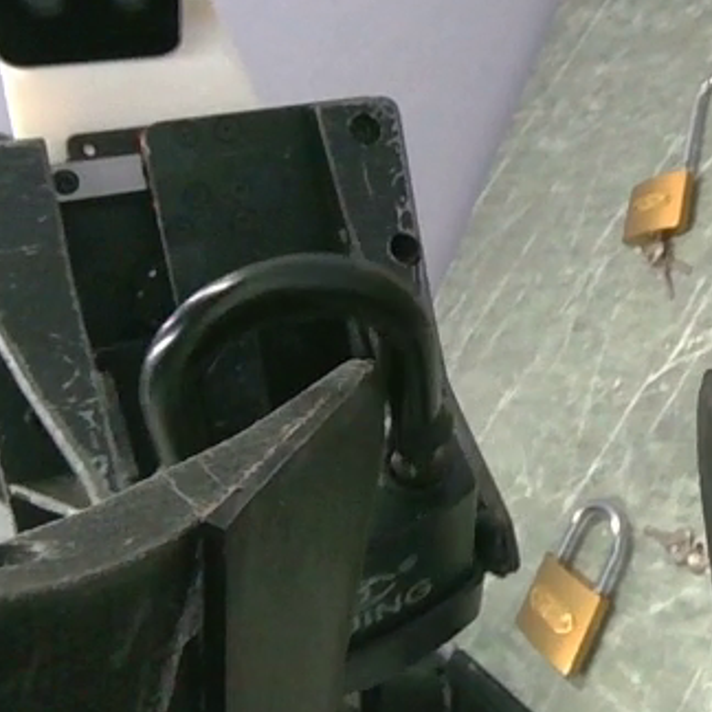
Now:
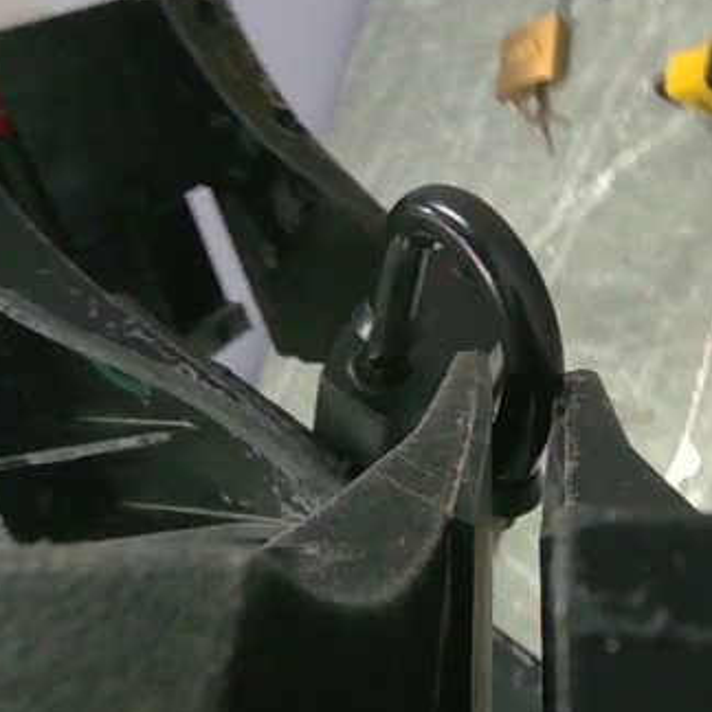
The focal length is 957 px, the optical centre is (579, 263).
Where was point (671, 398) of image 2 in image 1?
out of view
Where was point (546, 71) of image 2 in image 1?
[672, 220]
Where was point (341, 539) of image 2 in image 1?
on the gripper
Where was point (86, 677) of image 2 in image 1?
on the gripper
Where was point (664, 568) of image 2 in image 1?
on the gripper
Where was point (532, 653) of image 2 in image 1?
on the gripper
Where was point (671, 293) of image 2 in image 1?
out of view
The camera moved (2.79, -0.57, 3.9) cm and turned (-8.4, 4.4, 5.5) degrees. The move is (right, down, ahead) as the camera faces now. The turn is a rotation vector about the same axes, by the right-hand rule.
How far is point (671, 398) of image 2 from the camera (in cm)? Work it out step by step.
Same point in image 1: out of view, so can't triangulate
Depth by eye ~ 48.5 cm
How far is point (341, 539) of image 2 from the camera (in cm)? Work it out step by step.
Same point in image 1: it moves with the camera, so can't triangulate
Depth by eye ~ 8.0 cm
